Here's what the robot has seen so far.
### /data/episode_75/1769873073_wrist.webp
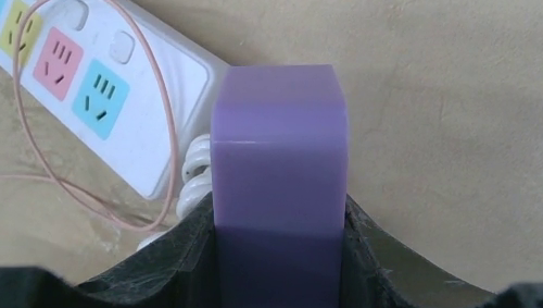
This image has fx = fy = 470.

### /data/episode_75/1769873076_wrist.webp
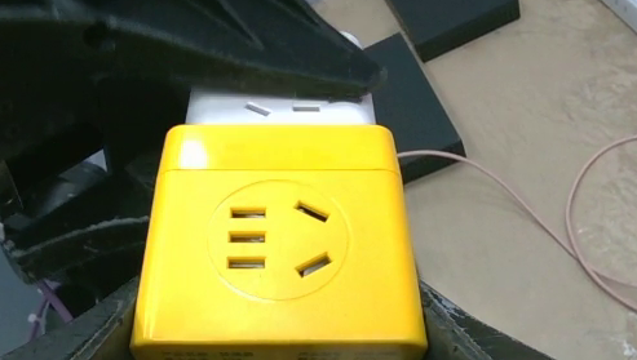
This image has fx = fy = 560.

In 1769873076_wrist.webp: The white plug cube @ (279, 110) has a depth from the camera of 6.2 inches.
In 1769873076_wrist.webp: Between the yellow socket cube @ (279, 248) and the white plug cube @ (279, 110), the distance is 2.0 inches.
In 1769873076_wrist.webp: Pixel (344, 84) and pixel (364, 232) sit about 2.1 inches from each other.
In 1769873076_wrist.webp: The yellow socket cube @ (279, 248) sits 4.7 inches from the camera.
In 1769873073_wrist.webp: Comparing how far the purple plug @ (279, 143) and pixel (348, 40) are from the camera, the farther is pixel (348, 40).
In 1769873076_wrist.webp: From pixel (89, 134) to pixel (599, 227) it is 13.7 inches.
